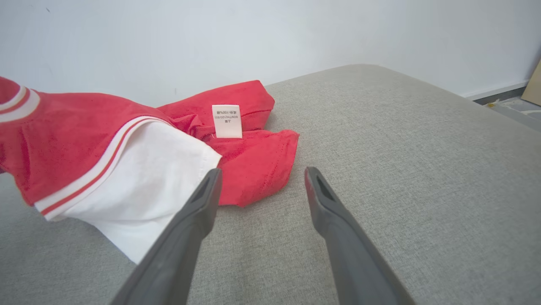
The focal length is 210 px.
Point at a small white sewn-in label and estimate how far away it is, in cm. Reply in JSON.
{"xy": [226, 112], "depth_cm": 20.8}
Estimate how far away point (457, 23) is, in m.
0.607
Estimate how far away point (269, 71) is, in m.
0.601
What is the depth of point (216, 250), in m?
0.165
